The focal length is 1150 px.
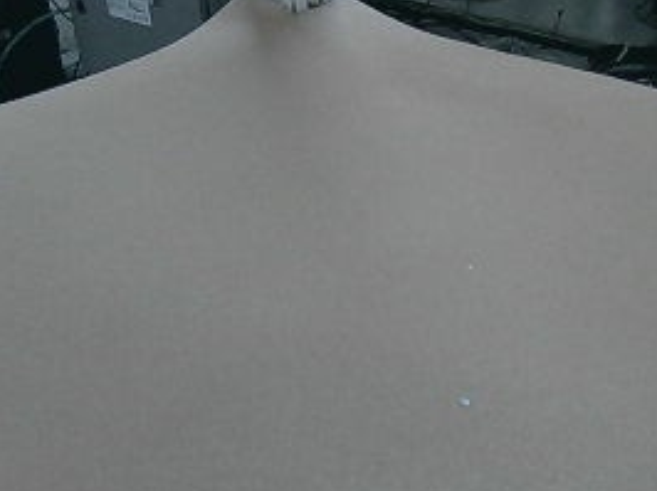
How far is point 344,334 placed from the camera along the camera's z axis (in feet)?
1.174

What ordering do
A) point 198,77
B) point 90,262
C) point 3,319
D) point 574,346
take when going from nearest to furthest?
point 574,346 < point 3,319 < point 90,262 < point 198,77

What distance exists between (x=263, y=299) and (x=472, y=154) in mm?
147

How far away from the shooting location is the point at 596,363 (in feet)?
1.094

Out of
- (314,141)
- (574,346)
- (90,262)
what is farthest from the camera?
(314,141)

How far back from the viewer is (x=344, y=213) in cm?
44.0

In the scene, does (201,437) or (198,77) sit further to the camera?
(198,77)

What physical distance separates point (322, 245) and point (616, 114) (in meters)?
0.180

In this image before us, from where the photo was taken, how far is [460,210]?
436mm

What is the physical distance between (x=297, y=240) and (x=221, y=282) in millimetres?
39

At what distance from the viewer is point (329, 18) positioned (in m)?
0.703

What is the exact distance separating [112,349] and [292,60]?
31.2 centimetres

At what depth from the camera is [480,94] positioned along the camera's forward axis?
56.0 cm

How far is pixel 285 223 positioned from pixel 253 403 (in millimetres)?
120

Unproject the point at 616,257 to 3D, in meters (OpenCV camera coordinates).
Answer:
(0.100, 0.004, 0.392)

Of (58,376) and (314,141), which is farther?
(314,141)

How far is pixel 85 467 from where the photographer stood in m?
0.302

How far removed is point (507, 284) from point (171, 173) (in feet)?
0.559

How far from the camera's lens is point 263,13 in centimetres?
71.3

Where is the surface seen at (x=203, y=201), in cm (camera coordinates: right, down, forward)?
(-4.9, -1.7, 45.7)

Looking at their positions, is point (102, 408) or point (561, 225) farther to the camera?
point (561, 225)

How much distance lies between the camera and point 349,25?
0.690 metres

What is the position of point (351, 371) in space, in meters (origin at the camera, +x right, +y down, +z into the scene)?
(0.007, 0.037, 0.338)
